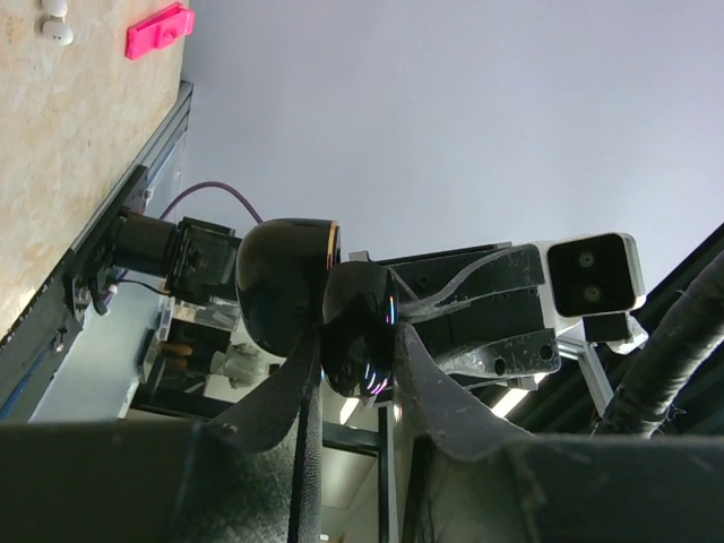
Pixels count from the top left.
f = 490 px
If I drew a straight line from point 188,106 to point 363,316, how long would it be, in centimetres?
Roughly 72 centimetres.
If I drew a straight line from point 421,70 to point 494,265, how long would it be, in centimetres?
Roughly 55 centimetres.
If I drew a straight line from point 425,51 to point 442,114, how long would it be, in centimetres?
Roughly 10 centimetres.
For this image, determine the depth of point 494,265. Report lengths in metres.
Roughly 0.24 metres.
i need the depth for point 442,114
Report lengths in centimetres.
Roughly 75 centimetres.
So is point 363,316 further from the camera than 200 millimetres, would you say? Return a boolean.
False
